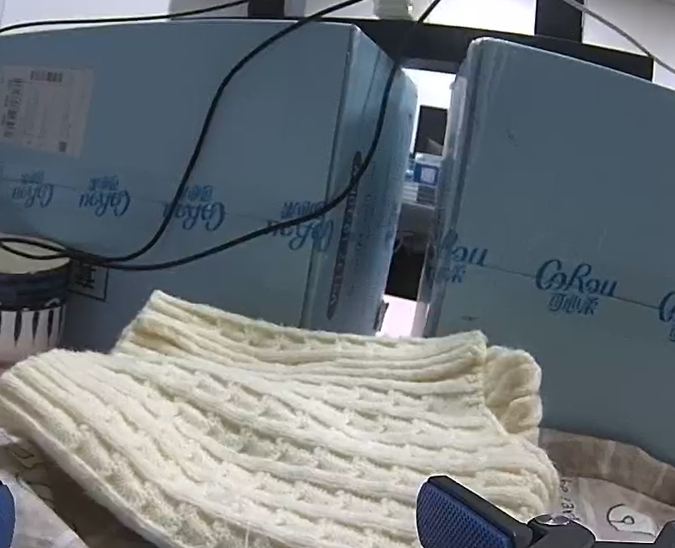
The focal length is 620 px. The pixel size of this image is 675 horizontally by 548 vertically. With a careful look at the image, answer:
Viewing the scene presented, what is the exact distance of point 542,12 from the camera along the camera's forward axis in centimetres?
43.3

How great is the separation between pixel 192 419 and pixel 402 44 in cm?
31.8

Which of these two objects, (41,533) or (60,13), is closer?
(41,533)

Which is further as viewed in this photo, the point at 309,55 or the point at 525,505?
the point at 309,55

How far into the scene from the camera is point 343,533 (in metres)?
0.229

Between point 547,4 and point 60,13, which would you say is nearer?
point 547,4

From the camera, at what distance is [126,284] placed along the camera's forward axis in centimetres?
46.5

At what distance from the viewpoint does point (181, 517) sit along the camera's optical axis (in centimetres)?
22.7

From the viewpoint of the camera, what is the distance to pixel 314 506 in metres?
0.243

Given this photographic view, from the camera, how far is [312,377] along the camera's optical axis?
340 millimetres

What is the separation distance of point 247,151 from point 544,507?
0.301 m

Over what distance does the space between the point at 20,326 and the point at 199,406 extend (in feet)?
0.677

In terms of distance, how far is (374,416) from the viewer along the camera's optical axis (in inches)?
12.19

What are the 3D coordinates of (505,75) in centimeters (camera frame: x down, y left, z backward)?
(-12.4, -10.8, -36.9)

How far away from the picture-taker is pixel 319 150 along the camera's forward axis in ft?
1.342

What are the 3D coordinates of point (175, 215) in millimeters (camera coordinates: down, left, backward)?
(-44, 118, -448)

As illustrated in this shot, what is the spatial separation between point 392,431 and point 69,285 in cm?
31.9
